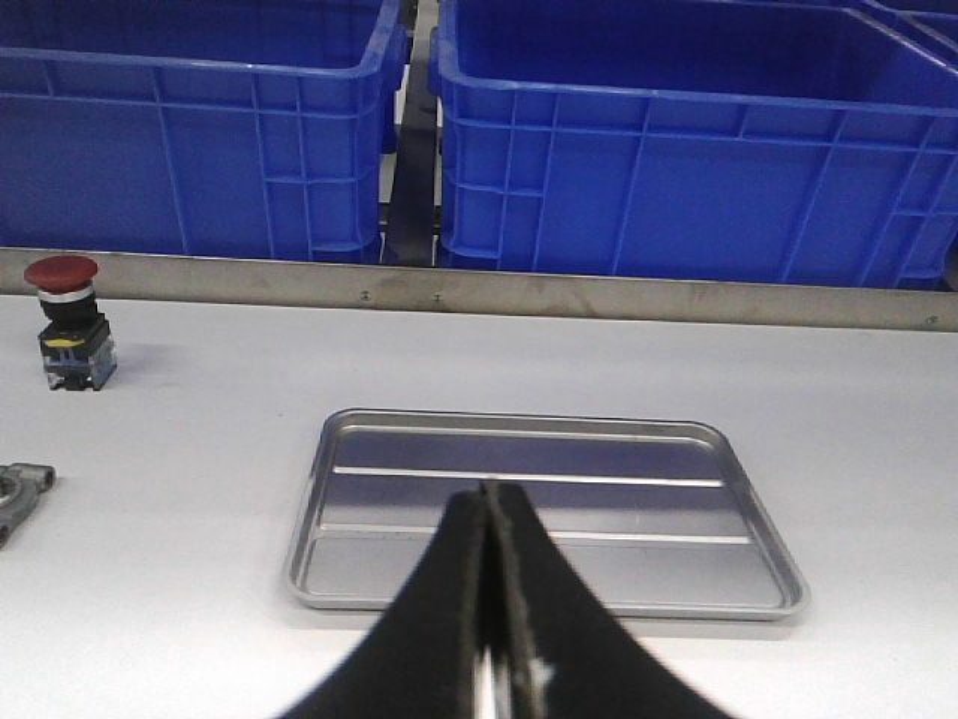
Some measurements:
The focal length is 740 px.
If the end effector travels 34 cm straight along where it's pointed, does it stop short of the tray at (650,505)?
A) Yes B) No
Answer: B)
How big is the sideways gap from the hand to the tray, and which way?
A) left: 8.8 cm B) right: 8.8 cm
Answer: B)
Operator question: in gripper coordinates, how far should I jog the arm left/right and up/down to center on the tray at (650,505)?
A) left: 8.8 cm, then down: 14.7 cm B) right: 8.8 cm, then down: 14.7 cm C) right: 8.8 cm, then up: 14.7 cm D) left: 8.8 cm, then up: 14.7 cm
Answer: B)
